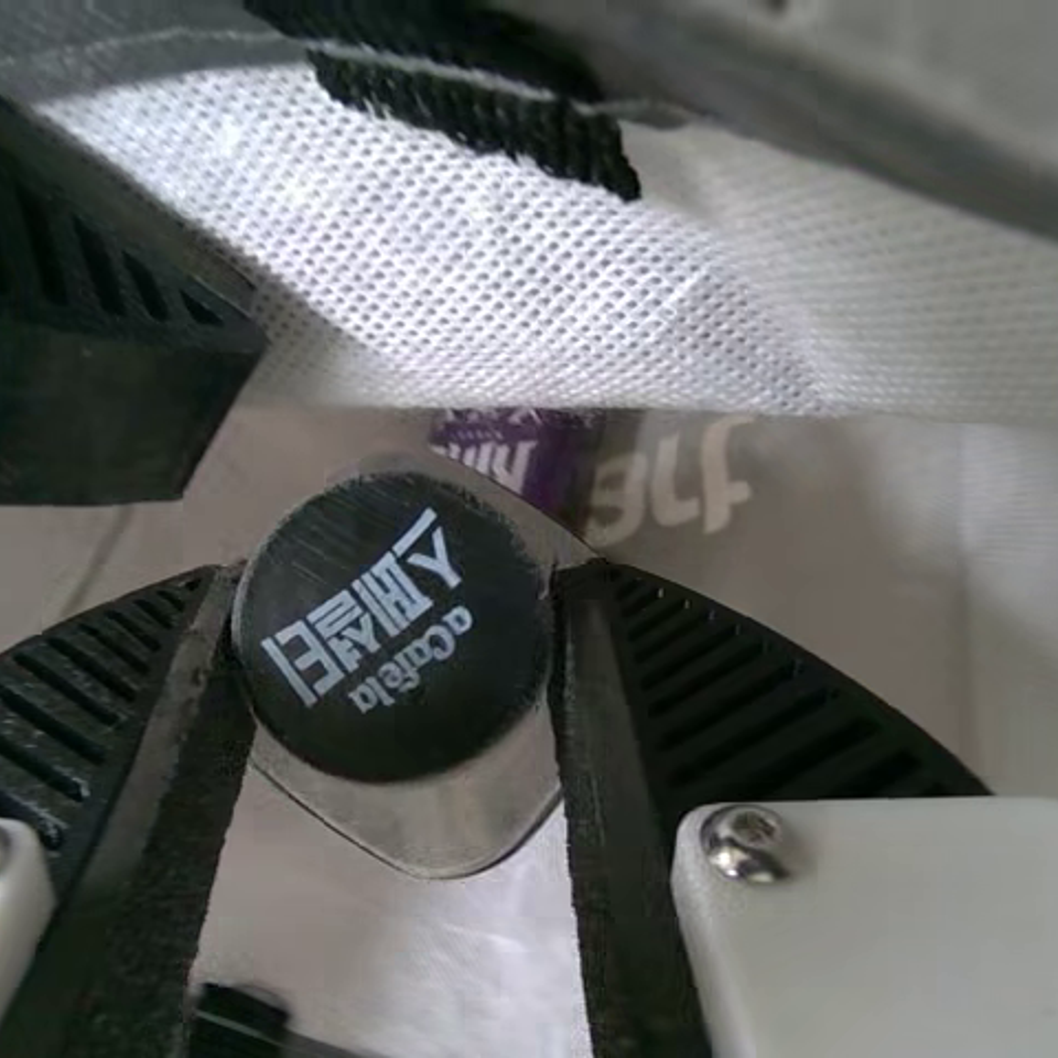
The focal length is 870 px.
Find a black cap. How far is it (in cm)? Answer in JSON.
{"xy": [389, 607], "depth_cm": 9.8}
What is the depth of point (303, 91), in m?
0.07
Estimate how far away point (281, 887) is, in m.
0.20
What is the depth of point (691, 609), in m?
0.10
